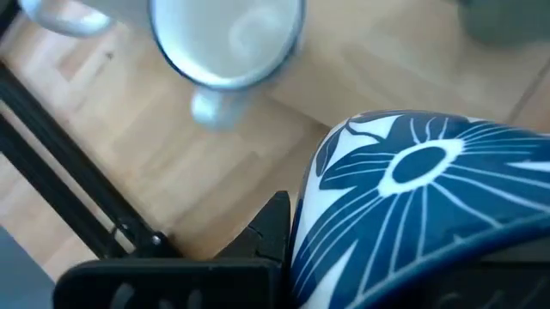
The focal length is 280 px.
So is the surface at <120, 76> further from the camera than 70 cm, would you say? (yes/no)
no

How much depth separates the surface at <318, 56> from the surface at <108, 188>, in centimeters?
The surface at <108, 188> sits 10.1 cm further back.

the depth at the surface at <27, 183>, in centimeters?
Close to 35.1 cm.

